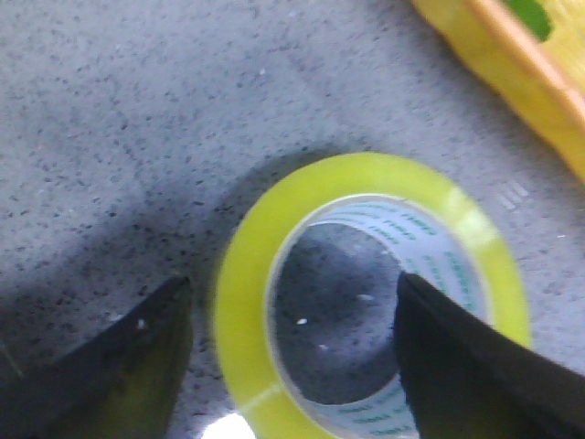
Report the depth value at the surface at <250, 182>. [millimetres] 194 mm
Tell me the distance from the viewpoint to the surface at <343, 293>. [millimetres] 195 mm
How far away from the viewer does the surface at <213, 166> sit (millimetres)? 191 mm
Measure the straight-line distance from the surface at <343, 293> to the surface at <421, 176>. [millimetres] 63 mm
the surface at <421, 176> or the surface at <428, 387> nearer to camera The surface at <428, 387>
